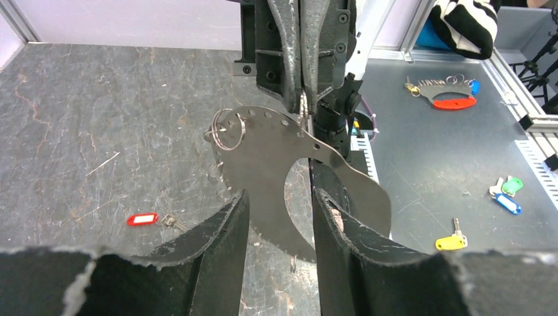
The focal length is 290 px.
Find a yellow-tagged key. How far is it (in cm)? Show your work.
Pixel: (452, 243)
Edges: (435, 242), (465, 242)
Span in the image = 465 - 435 = 30 px
Actual span ≈ 5.2 cm
Depth = focal length * actual span / span in the image = 290 * 5.2 / 30 = 50.3 cm
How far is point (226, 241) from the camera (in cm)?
8.7
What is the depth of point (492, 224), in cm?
50.7
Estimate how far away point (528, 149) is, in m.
0.620
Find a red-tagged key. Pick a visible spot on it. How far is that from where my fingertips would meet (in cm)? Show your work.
Where the fingertips would meet: pixel (279, 194), depth ≈ 14.9 cm
Red-tagged key: pixel (146, 218), depth ≈ 46.7 cm
Ahead = object depth - fingertip depth = 46.7 - 14.9 = 31.8 cm
Right of the fingertips ≈ -22.4 cm
Down from the fingertips ≈ 8.1 cm
Straight-line distance = sqrt(ahead^2 + right^2 + down^2) = sqrt(31.8^2 + (-22.4)^2 + 8.1^2) = 39.7 cm
